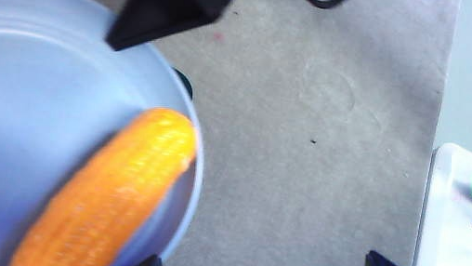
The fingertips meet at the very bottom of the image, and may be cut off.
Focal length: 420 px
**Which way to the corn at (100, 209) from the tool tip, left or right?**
Left

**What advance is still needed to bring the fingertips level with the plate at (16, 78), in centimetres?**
About 16.8 centimetres

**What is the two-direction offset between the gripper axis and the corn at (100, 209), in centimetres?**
Left: 9.3 centimetres; down: 3.6 centimetres

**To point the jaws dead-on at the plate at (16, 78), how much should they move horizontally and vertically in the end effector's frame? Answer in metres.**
Left: 0.160 metres; up: 0.027 metres

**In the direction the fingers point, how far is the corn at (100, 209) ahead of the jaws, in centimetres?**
About 10.6 centimetres

